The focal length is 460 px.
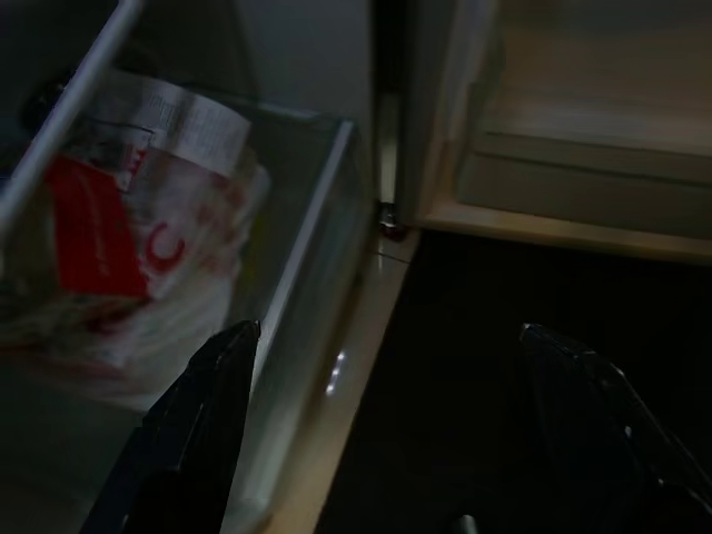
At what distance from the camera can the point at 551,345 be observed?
9.5cm

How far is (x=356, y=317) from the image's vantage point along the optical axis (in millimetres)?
626

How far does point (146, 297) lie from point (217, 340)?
0.739ft

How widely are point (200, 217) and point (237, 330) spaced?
0.756 feet

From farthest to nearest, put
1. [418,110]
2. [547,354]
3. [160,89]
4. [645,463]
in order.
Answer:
1. [418,110]
2. [160,89]
3. [547,354]
4. [645,463]

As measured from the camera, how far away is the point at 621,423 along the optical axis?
72 mm

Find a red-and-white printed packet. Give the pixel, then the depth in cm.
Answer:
(135, 245), 28.5 cm

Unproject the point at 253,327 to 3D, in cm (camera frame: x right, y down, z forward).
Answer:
(-2.5, 1.5, 10.5)

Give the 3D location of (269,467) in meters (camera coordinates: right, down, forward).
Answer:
(-0.092, 0.210, 0.465)

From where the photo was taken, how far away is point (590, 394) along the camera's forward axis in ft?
0.265

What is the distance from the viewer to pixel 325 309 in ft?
1.758

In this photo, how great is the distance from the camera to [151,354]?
294 mm

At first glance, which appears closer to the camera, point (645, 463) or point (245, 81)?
point (645, 463)

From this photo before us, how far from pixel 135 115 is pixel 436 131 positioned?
0.272 metres

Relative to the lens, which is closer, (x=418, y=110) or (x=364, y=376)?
(x=418, y=110)

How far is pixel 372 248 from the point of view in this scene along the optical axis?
64.7 centimetres

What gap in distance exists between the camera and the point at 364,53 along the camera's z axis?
338 mm

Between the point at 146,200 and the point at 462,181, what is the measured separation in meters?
0.403
